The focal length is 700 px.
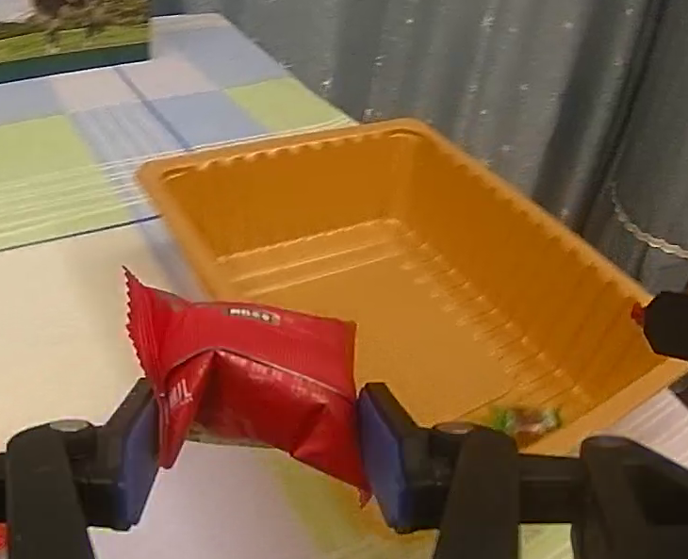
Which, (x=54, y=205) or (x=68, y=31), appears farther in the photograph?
(x=68, y=31)

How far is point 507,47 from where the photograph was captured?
46.73 inches

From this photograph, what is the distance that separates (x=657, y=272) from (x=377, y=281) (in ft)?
3.515

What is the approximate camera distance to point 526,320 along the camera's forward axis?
1.391 ft

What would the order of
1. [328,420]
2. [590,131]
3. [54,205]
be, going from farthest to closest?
[590,131]
[54,205]
[328,420]

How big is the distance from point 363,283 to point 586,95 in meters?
1.134

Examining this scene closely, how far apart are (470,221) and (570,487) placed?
371 mm

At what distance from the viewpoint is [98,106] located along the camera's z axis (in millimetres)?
584

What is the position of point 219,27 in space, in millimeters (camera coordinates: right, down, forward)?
(-143, -295, 779)

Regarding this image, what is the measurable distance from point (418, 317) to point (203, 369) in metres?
0.303

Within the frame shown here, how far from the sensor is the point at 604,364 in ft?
1.250

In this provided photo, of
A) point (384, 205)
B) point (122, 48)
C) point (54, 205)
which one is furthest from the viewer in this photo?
point (122, 48)

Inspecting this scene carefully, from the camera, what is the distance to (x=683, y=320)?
0.608 ft

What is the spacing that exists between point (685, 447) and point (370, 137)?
28.7 centimetres

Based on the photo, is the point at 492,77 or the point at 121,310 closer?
the point at 121,310

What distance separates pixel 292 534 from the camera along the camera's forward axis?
300 mm

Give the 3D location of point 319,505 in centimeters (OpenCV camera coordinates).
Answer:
(-1.0, 10.5, 31.5)

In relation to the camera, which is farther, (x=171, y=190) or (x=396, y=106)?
(x=396, y=106)

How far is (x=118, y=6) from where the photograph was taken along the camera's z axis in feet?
2.033

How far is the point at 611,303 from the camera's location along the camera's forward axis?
0.376 m

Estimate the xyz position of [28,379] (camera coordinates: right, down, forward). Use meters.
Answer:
(-0.163, 0.055, 0.340)

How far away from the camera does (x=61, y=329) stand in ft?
1.227

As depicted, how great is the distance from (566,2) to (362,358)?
98.0cm
